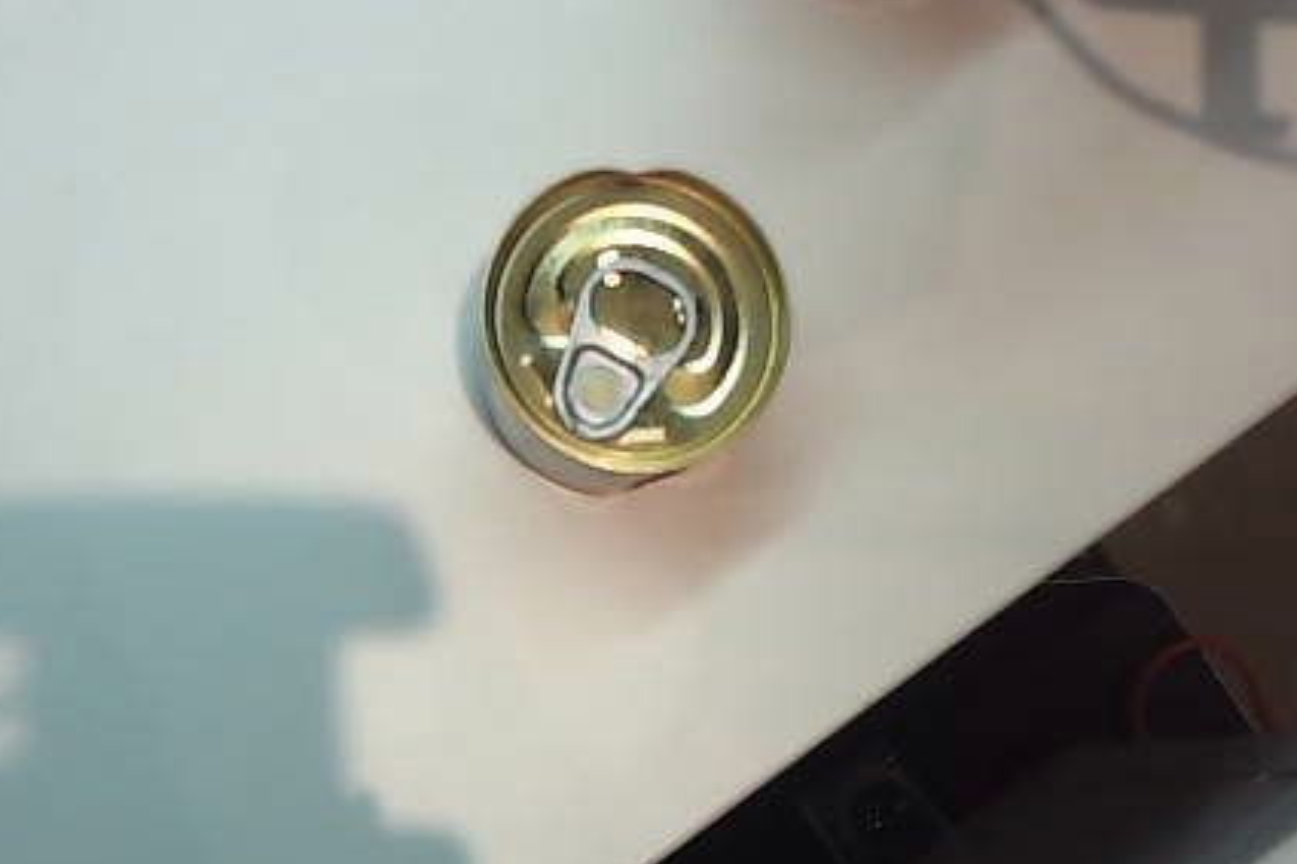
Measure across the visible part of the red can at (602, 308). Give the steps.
Actual span ≈ 5.3 cm
Edges: (515, 221), (731, 437)
Span in the image = √((731 − 515)² + (437 − 221)²) = 305 px
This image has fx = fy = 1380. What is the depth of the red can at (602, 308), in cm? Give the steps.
Distance = focal length × actual span / span in the image = 1380 × 5.3 / 305 = 24.0 cm
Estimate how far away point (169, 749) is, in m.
0.263
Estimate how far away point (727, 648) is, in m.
0.277
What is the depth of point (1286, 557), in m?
1.098
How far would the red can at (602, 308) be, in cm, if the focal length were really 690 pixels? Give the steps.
Distance = focal length × actual span / span in the image = 690 × 5.3 / 305 = 12.0 cm
